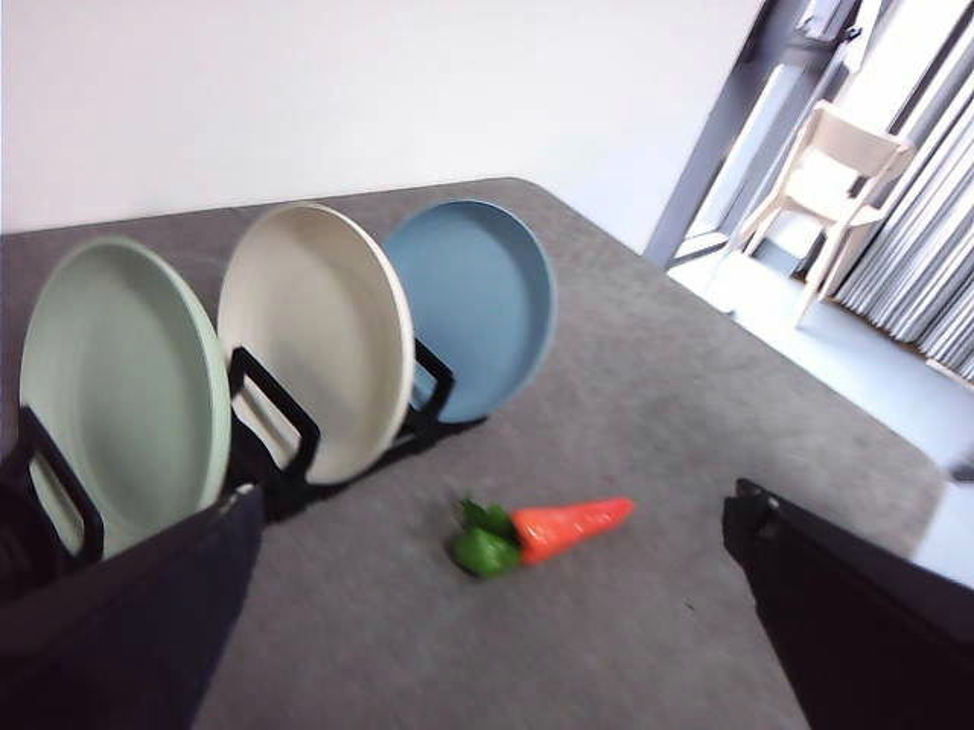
fingertip offset to the carrot ... 1.6 inches to the right, 9.3 inches down, 13.4 inches forward
